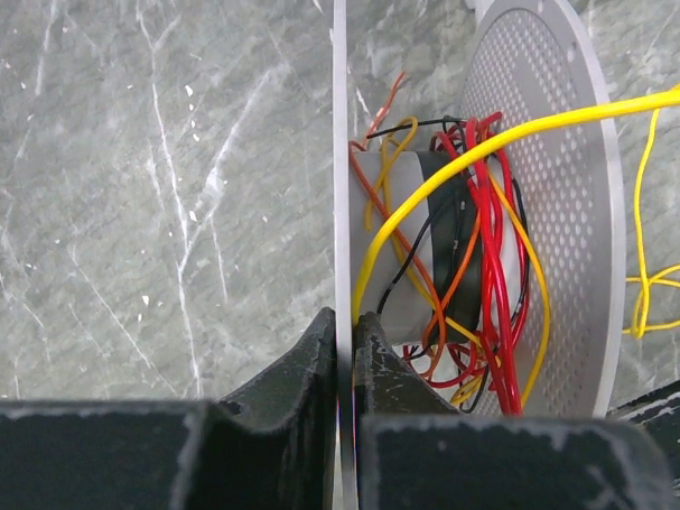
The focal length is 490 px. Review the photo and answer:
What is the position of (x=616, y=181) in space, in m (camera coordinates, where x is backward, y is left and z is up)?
(-0.119, -0.071, 0.019)

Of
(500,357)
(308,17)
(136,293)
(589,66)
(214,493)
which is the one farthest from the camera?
(136,293)

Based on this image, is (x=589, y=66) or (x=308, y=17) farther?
(x=308, y=17)

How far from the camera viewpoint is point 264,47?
32.2 centimetres

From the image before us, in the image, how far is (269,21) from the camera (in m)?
0.320

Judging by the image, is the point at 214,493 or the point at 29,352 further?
the point at 29,352

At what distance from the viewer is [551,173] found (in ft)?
0.502

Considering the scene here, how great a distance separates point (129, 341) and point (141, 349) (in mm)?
10

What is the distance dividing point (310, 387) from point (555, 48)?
0.134 metres

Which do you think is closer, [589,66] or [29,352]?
[589,66]

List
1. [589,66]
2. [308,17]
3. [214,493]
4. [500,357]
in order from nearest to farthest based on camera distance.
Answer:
[214,493] → [589,66] → [500,357] → [308,17]

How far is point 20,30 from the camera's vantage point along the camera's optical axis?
13.08 inches

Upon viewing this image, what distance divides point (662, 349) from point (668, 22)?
219 millimetres

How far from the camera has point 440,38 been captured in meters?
0.314

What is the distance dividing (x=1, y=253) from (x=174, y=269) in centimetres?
12.1

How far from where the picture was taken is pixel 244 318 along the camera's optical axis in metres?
0.339

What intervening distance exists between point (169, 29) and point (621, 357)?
0.378 m

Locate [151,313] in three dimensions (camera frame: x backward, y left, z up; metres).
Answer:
(-0.344, 0.130, -0.041)

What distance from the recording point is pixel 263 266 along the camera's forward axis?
1.100ft

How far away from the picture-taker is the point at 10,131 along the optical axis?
1.112 feet

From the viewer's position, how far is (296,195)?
0.329 meters

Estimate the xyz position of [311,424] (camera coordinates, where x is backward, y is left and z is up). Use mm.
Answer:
(-67, 4, -24)

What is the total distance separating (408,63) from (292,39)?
0.077m
